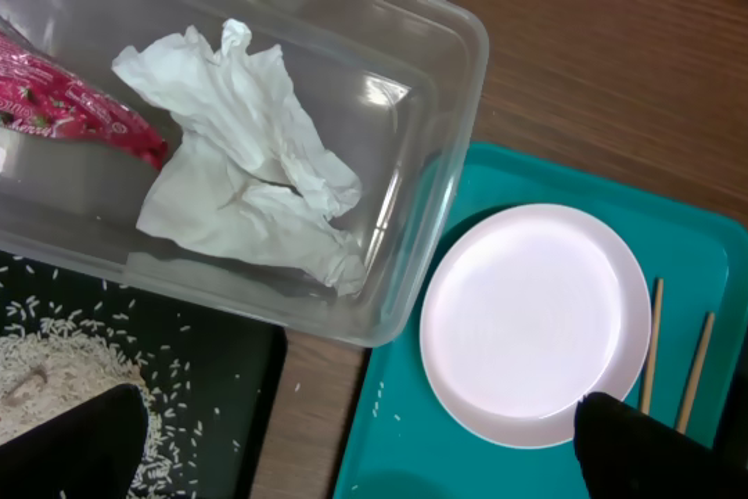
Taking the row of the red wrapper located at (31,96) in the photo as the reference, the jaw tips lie below it.
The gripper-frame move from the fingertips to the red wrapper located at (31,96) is 21 cm left, 4 cm up and 22 cm forward.
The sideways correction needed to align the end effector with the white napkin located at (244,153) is 7 cm left.
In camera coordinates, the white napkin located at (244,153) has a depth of 28 cm.
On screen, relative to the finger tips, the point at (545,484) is lower.
